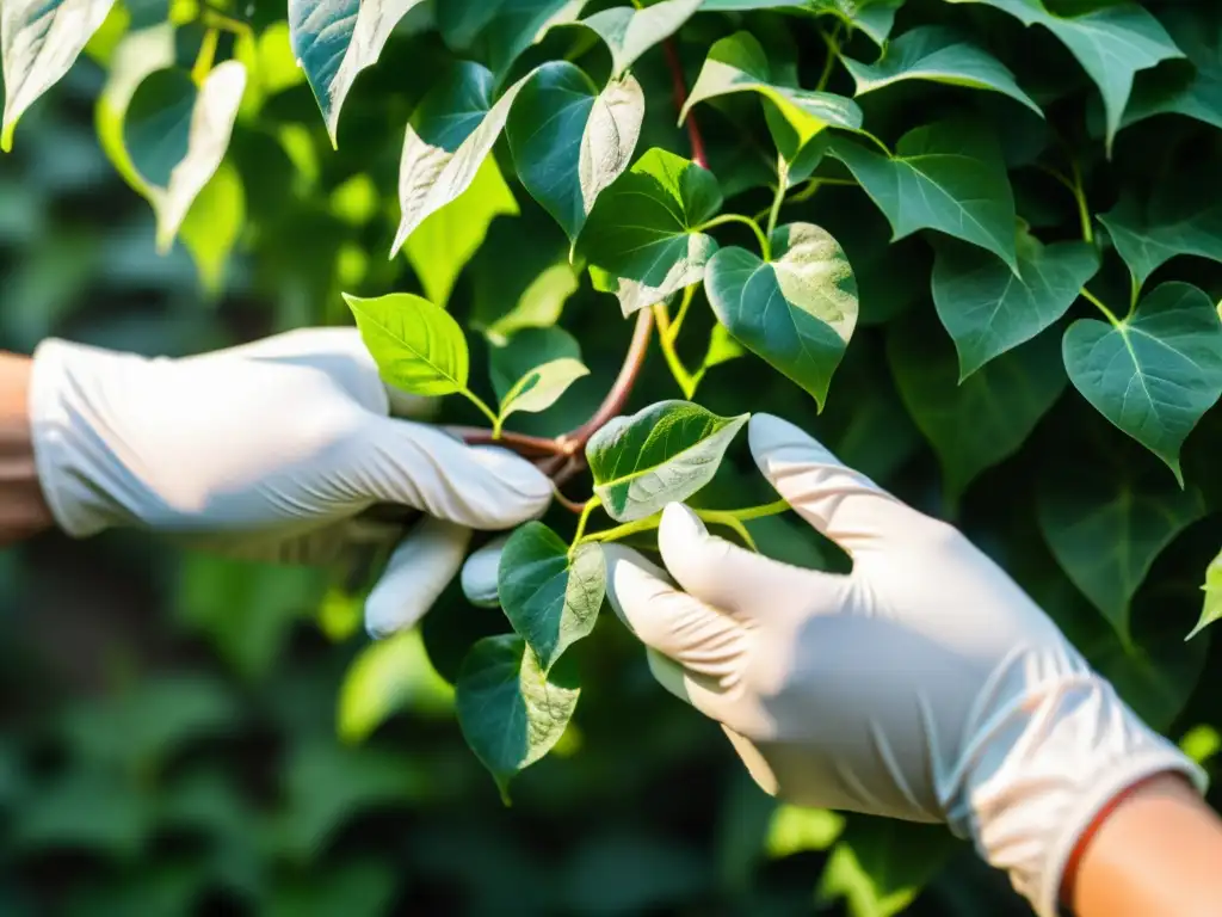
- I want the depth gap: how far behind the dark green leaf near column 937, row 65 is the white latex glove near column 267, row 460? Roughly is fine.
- 98 mm
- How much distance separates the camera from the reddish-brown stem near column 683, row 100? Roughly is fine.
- 676 mm
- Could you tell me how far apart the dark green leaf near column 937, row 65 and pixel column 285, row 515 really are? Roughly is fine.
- 309 mm
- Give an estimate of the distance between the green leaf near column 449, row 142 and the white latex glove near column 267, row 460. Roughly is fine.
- 155 mm
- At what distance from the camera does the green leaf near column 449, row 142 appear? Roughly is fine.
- 651 mm
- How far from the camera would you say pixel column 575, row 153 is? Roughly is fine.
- 628 mm
